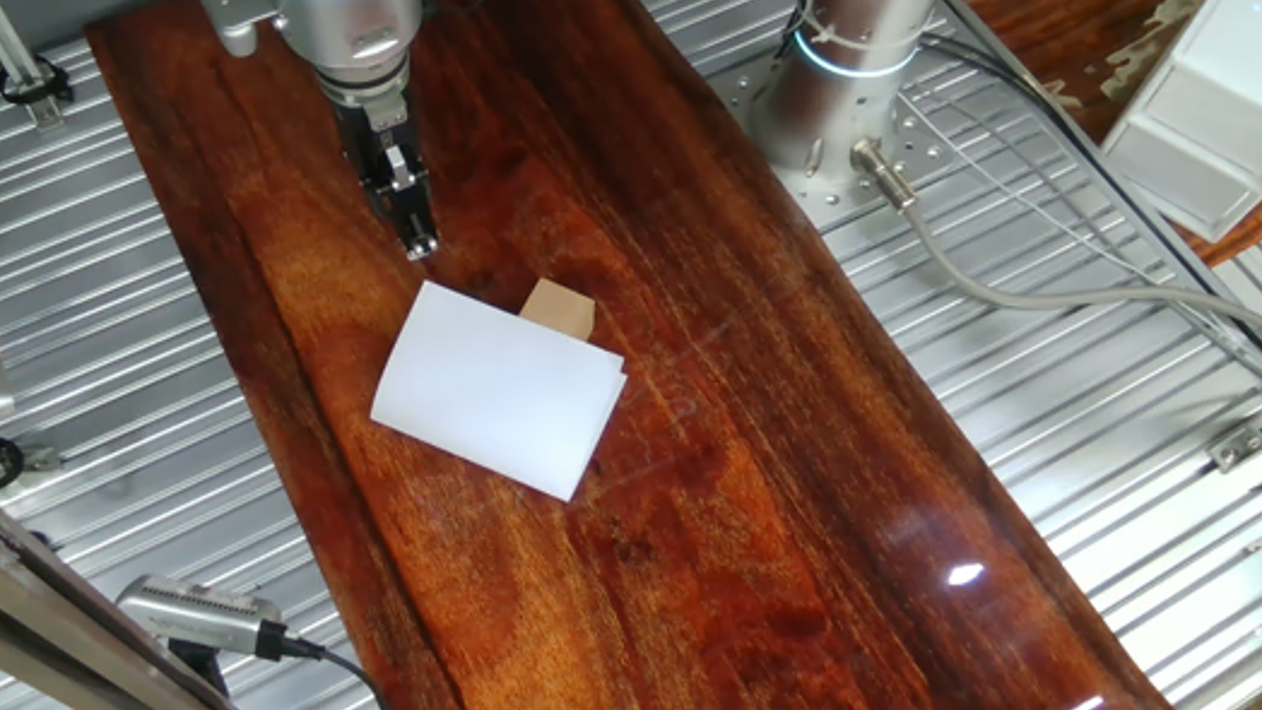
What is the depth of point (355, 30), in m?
0.712
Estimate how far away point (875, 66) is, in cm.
106.6
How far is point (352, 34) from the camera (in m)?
0.715
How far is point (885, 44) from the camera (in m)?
1.040
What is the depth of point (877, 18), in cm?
101.0
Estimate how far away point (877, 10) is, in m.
1.002
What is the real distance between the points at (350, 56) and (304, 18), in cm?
4.0
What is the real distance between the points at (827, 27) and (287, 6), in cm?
54.9
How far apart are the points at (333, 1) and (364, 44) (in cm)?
4.4
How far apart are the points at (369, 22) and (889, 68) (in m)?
0.576
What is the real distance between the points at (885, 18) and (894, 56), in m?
0.062
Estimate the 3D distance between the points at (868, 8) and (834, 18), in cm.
3.7
